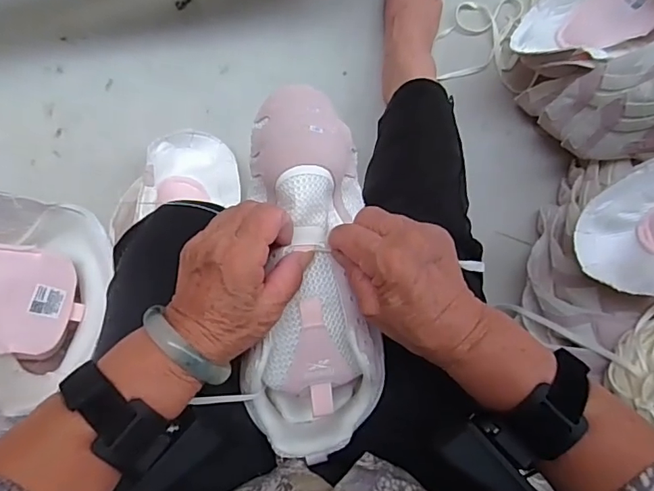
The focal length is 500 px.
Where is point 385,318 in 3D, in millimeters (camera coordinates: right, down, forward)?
(37, 46, 315)

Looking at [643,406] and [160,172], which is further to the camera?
[160,172]

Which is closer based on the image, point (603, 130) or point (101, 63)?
point (603, 130)

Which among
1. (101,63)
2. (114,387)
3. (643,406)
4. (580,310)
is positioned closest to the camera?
(114,387)

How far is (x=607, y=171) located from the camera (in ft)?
2.141

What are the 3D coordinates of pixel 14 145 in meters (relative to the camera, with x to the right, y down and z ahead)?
(-0.447, -0.143, 0.712)

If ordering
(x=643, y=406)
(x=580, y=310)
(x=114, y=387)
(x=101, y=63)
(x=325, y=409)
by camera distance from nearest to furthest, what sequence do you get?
1. (x=114, y=387)
2. (x=325, y=409)
3. (x=643, y=406)
4. (x=580, y=310)
5. (x=101, y=63)

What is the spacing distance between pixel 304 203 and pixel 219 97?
44.0 cm

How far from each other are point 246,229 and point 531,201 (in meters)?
0.558

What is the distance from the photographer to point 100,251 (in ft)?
1.489

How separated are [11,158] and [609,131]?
2.649 feet

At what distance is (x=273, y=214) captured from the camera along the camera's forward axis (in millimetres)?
316

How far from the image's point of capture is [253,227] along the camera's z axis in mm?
308

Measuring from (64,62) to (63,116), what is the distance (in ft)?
0.243

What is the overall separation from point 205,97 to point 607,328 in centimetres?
62.2

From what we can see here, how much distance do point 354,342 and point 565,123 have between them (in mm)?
483

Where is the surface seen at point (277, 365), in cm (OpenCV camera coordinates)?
(-3.6, 8.6, 35.7)

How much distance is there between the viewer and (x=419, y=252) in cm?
30.3

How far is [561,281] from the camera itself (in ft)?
2.188

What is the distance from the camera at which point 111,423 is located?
0.909 feet

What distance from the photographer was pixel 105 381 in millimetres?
286

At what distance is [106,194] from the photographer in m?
0.740
